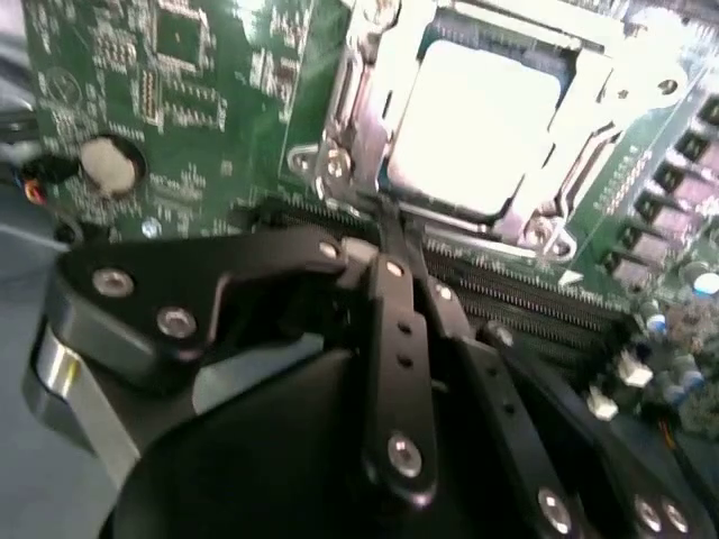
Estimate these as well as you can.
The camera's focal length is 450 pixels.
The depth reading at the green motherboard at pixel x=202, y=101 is 5.7 inches.
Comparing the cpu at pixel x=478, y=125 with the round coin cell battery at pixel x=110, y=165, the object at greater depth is the round coin cell battery.
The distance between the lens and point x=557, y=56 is 4.7 inches.
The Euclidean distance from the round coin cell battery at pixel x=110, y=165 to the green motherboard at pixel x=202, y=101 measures 1.7 inches.
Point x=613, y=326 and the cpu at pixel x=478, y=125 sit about 3.7 inches from each other.
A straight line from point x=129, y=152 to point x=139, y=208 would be 1.0 inches long.
